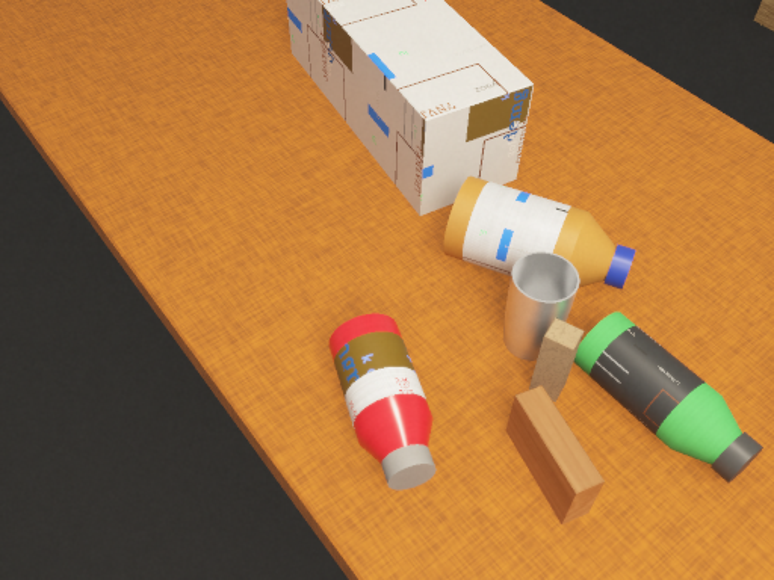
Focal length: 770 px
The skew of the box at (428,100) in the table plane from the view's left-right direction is 62°.
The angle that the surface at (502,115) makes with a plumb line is 0°.
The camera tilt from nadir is 39°.
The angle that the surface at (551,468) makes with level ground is 89°.
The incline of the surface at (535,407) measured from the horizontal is 1°.
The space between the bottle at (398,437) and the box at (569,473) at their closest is 2 inches.
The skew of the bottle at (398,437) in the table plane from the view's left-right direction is 73°.
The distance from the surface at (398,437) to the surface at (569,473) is 4 inches.
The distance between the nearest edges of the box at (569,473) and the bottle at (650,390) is 2 inches.
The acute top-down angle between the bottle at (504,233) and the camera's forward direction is 67°.
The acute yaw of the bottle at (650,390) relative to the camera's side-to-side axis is 52°.
